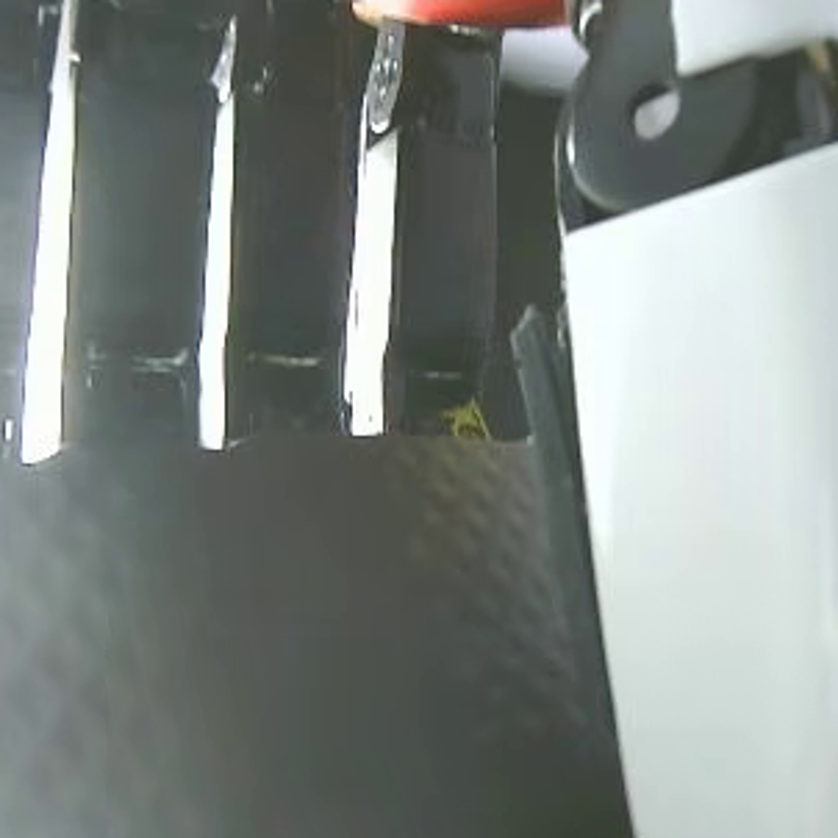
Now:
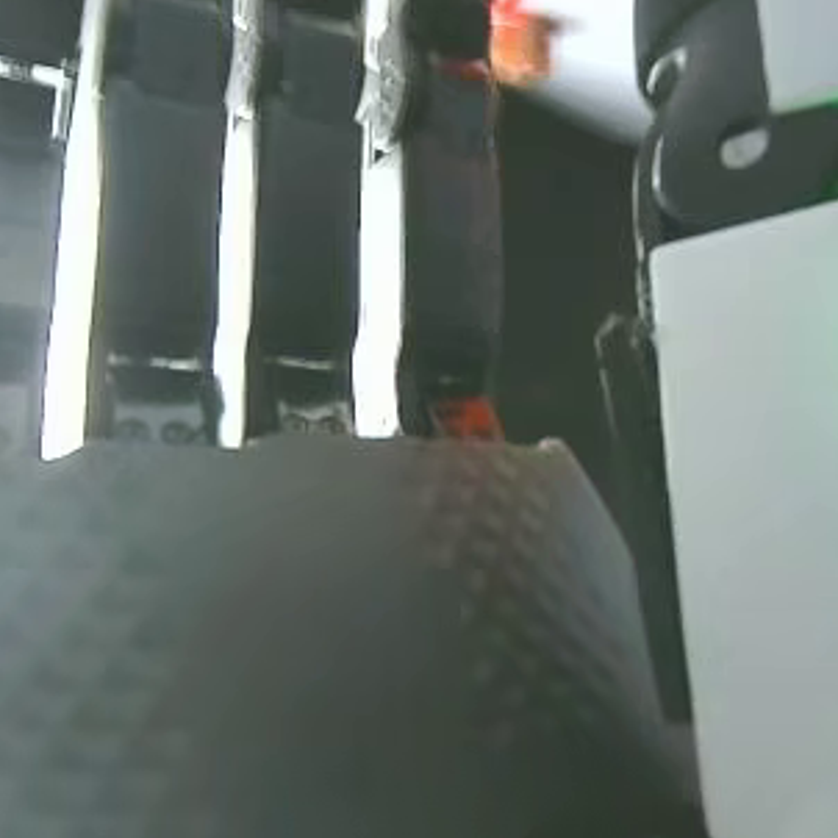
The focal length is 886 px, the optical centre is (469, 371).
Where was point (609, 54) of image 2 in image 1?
out of view
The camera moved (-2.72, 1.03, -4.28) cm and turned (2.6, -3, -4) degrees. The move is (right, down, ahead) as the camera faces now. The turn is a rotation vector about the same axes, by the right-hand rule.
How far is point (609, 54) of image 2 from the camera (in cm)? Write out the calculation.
Match in image 1: out of view, so can't triangulate
Estimated depth ≈ 46.0 cm
